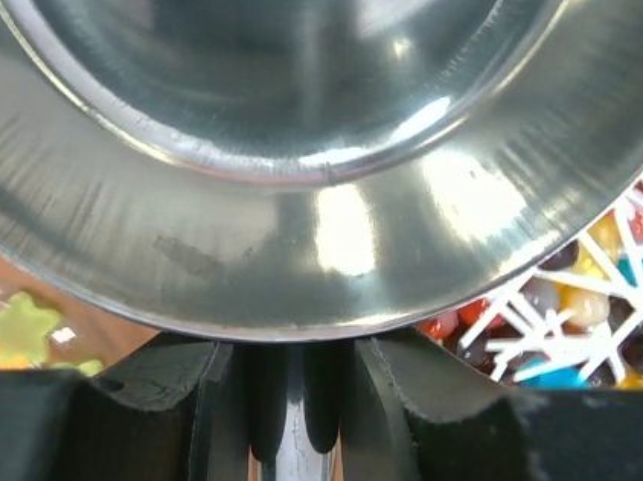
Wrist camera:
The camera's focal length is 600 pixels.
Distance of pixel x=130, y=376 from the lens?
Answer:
The depth is 3.2 inches.
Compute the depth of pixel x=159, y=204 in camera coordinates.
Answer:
4.0 inches or so.
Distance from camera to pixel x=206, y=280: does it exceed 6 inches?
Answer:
no
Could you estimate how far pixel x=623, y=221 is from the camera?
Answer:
Pixel x=623, y=221 sits about 5.7 inches away.
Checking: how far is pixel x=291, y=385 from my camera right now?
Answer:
It's roughly 4.1 inches from the lens.
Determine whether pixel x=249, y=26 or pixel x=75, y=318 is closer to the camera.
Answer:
I'd say pixel x=249, y=26.
